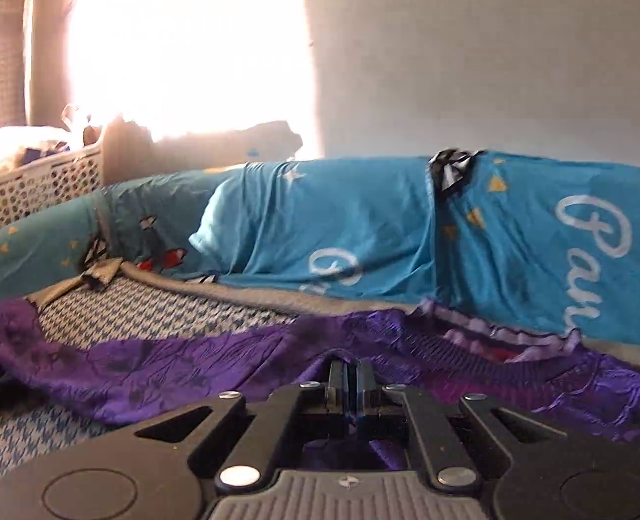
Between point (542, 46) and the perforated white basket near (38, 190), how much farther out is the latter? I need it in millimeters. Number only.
304

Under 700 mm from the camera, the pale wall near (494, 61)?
Yes.

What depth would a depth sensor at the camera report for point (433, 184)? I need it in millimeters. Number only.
366

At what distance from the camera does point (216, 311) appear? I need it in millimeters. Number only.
476

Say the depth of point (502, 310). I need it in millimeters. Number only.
338

